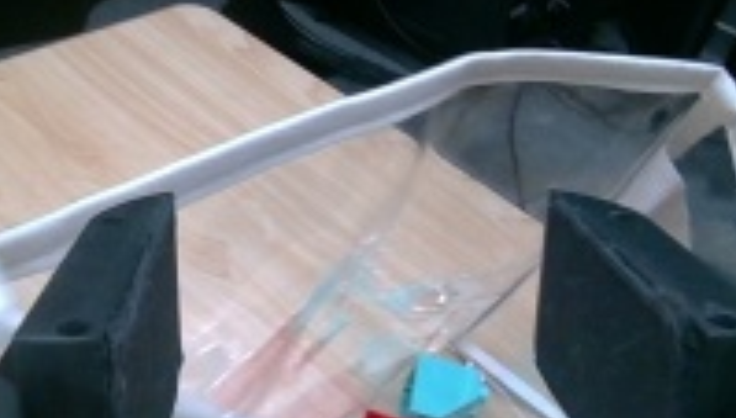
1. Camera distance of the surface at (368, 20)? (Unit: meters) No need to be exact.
Approximately 1.74 m.
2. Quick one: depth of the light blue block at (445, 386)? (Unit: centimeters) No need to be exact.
Approximately 36 cm.
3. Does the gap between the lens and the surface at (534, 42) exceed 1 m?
Yep.
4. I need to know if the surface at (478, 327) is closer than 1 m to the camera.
Yep.
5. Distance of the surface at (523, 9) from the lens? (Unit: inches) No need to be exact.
Approximately 74 in.
